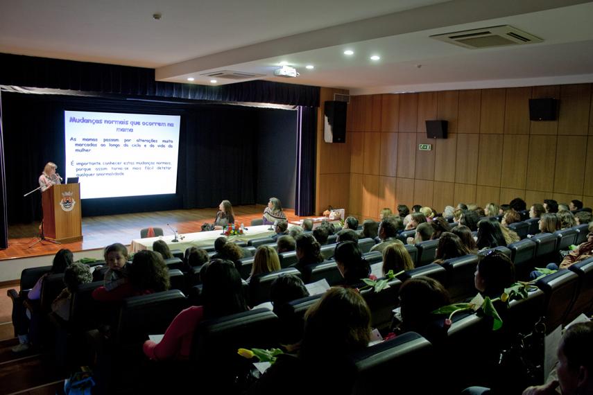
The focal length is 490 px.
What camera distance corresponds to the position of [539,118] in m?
8.83

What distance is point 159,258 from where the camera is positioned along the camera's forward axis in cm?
321

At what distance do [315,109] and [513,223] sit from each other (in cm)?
661

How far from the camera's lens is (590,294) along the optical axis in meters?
3.47

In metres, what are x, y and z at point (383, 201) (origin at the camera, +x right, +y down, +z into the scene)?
(2.13, 0.09, 11.84)

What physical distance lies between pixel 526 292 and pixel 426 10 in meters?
2.80

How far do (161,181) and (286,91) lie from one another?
381cm

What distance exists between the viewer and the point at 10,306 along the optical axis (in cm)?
622

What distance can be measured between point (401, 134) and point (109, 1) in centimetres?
812

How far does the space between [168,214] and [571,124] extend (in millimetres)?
9050

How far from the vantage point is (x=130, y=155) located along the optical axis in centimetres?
1119

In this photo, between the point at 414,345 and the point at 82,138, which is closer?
the point at 414,345

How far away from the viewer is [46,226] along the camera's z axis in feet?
27.9

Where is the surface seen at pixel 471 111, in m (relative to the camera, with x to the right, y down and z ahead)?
(3.61, -1.76, 9.98)

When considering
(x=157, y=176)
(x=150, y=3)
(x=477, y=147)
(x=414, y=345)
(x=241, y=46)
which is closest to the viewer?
(x=414, y=345)

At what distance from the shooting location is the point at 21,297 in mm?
4426

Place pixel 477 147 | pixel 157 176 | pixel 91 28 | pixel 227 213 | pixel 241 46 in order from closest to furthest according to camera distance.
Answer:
pixel 91 28 → pixel 241 46 → pixel 227 213 → pixel 477 147 → pixel 157 176

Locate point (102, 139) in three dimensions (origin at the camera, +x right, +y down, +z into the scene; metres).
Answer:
(-4.27, -1.28, 10.70)

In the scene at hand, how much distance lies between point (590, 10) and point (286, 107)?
319 inches

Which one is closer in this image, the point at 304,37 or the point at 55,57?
the point at 304,37

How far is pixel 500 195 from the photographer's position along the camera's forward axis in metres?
9.65

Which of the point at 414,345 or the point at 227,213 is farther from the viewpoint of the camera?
the point at 227,213

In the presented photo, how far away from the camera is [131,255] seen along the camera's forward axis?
5.91 m
